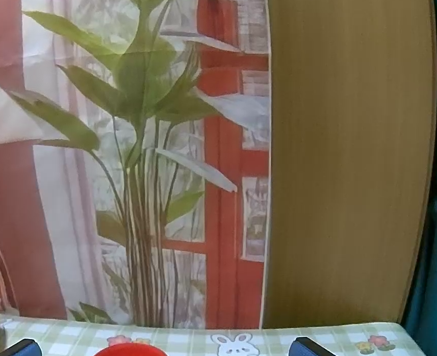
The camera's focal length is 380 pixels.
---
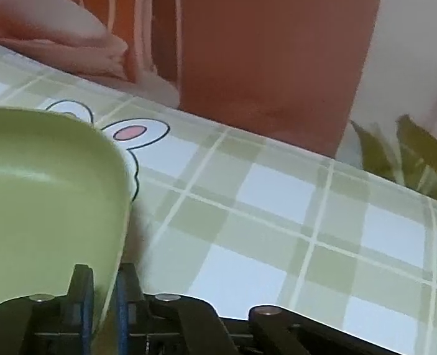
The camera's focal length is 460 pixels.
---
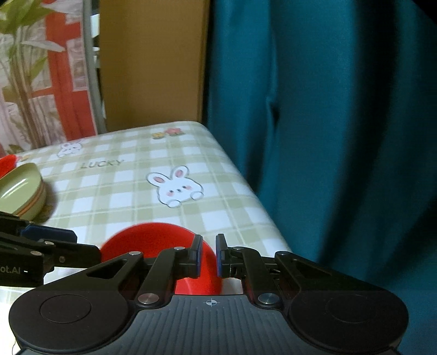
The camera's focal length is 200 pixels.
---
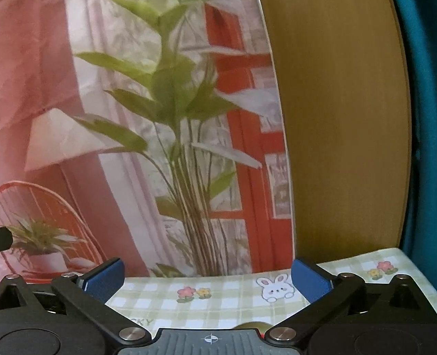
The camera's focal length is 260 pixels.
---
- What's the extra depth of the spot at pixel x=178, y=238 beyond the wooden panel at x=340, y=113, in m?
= 0.118
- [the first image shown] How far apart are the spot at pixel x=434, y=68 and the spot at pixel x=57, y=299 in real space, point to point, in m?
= 0.836
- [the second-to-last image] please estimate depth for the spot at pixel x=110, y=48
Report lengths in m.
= 0.367
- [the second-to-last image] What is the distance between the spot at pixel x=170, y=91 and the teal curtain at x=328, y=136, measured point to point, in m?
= 0.441
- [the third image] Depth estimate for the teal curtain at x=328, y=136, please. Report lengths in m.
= 0.167
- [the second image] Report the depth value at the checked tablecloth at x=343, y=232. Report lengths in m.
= 0.220
